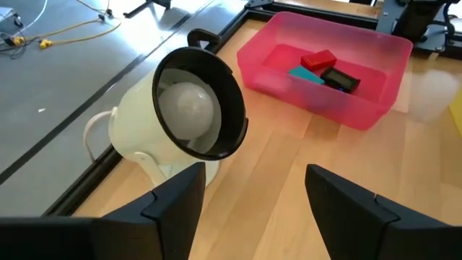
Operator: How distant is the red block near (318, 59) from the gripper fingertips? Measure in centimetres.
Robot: 41.9 centimetres
